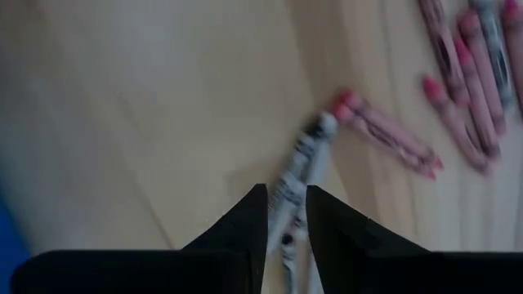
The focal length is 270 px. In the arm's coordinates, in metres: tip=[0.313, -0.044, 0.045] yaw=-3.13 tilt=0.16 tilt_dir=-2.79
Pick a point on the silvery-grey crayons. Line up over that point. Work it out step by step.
Silvery-grey crayons: pixel (298, 167)
Going straight down, the gripper lands at: (266, 153)
Gap right in the picture ≈ 0.019 m
Gap up in the picture ≈ -0.008 m
Picture right, in the arm's axes = (cos(yaw), sin(yaw)) = (cos(-3.13), sin(-3.13)) = (-1.000, -0.012)
Picture up, in the arm's axes = (-sin(yaw), cos(yaw)) = (0.012, -1.000)
Move = gap right * picture right + gap up * picture up = 0.019 * (-1.000, -0.012) + (-0.008) * (0.012, -1.000) = (-0.019, 0.008) m
Goal = tip + move = (0.313, -0.044) + (-0.019, 0.008) = (0.294, -0.036) m
Distance to move = sqrt((-0.019)^2 + 0.008^2) = 0.021 m
Already lined up (within 0.02 m)? 0.021 >= 0.02, so no
